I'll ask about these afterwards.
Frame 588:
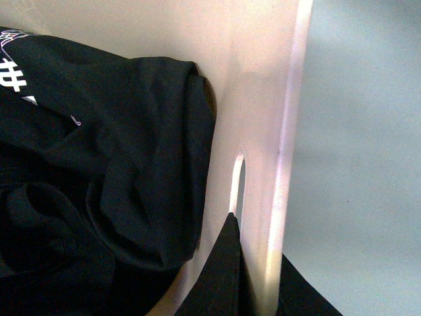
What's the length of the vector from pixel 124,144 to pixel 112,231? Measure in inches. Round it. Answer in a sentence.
Pixel 112,231 lies at a distance from pixel 124,144 of about 3 inches.
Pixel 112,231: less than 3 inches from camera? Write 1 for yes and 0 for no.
0
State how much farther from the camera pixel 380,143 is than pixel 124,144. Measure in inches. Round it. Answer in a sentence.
In this image, pixel 380,143 is behind pixel 124,144 by roughly 5 inches.
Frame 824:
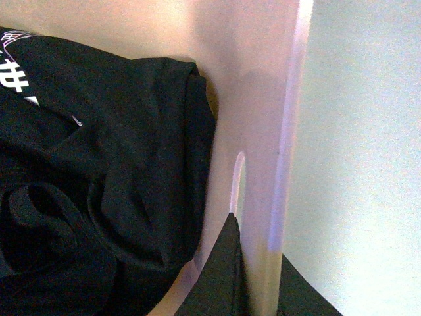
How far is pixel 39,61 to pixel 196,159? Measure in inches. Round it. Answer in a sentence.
A straight line from pixel 39,61 to pixel 196,159 would be 6 inches long.
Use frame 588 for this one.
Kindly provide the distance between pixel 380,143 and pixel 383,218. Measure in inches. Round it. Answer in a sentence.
From pixel 380,143 to pixel 383,218 it is 4 inches.
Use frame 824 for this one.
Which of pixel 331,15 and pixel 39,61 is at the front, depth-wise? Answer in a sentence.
When pixel 331,15 and pixel 39,61 are compared by distance to the camera, the closer is pixel 39,61.
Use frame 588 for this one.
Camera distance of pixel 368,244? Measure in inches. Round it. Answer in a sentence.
Measured from the camera, pixel 368,244 is 12 inches away.
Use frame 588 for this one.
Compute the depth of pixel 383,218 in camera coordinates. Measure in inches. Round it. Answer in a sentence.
Seen from the camera, pixel 383,218 lies at a depth of 12 inches.
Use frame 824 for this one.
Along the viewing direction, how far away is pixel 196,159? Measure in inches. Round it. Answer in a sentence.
Seen from the camera, pixel 196,159 lies at a depth of 7 inches.
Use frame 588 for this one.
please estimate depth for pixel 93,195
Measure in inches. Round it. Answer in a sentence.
In camera coordinates, pixel 93,195 has a depth of 9 inches.
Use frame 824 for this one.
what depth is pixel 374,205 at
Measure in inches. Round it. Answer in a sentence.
The scene depth at pixel 374,205 is 12 inches.
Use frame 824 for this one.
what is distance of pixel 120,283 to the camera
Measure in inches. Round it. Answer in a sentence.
From where the picture was taken, pixel 120,283 is about 9 inches away.
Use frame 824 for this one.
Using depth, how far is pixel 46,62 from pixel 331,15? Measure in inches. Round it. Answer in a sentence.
Pixel 331,15 lies at a distance from pixel 46,62 of about 12 inches.
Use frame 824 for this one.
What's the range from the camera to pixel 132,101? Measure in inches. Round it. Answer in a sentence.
Seen from the camera, pixel 132,101 lies at a depth of 8 inches.
